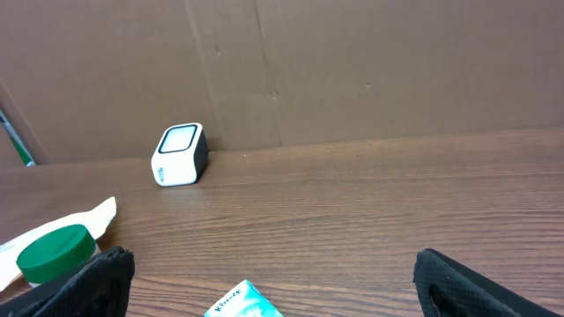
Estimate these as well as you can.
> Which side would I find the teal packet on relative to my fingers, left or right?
Left
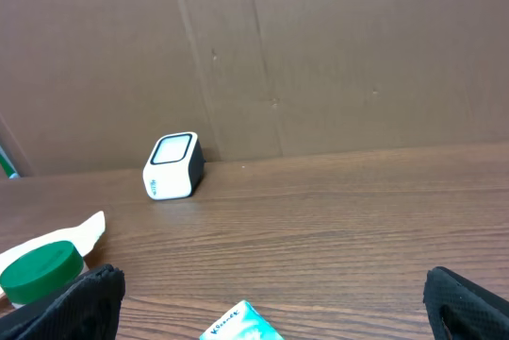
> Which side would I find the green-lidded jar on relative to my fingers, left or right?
Left
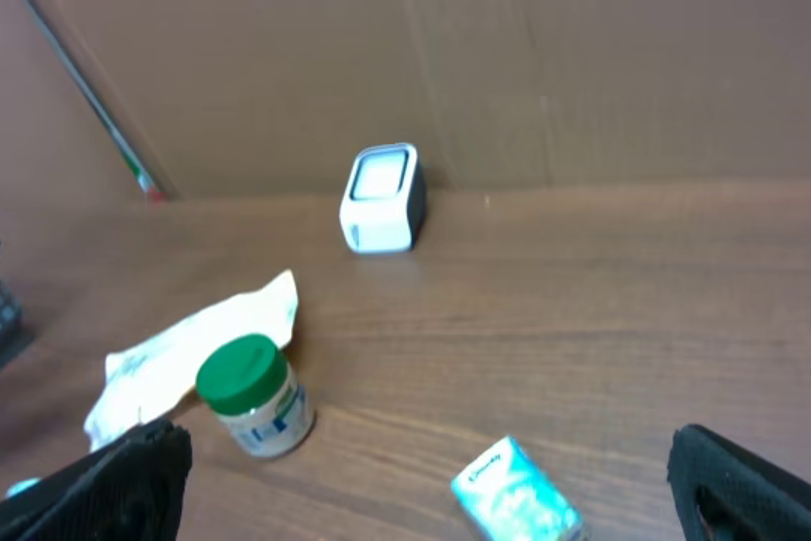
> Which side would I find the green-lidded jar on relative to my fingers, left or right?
Left
